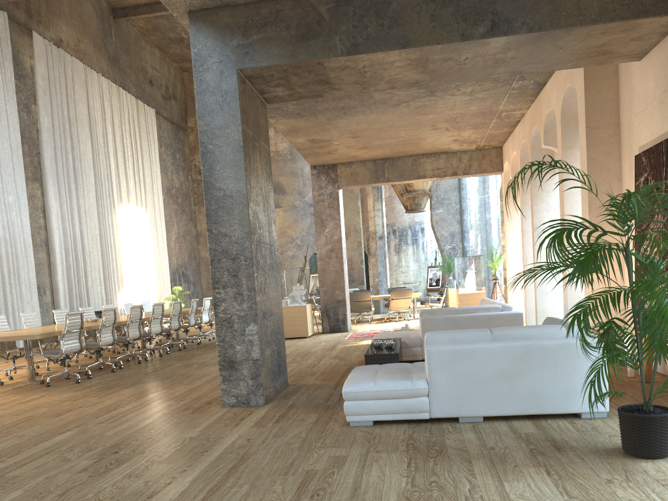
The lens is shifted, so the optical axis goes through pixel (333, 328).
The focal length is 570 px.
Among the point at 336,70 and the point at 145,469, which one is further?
the point at 336,70

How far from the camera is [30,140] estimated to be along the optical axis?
15.8 metres

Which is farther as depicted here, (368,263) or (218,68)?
(368,263)

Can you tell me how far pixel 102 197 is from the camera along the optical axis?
742 inches

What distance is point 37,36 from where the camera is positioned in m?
16.0

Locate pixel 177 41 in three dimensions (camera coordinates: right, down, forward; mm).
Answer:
(-6505, -11883, 23770)

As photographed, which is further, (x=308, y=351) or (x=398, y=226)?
(x=398, y=226)

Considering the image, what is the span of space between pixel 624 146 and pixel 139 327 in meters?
8.07

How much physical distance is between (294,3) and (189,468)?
4.28 metres

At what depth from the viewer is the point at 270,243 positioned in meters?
6.36

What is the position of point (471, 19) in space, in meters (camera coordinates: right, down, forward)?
(1.23, -2.77, 5.15)

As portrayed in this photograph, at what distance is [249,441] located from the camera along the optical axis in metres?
4.43

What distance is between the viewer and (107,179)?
63.5ft

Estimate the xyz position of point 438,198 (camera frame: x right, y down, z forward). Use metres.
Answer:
(3.46, -4.30, 19.05)

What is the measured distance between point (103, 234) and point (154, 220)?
165 inches

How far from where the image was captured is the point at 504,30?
5.12 m

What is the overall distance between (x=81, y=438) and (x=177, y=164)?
23.0 metres

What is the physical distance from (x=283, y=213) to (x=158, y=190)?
5.97m

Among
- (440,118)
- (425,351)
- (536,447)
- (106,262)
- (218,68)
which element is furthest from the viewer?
(106,262)

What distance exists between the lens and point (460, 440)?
4057mm

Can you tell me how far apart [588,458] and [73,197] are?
17.3 meters

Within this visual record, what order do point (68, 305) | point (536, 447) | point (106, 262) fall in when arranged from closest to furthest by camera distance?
point (536, 447) < point (68, 305) < point (106, 262)

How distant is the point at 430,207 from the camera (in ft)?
63.9
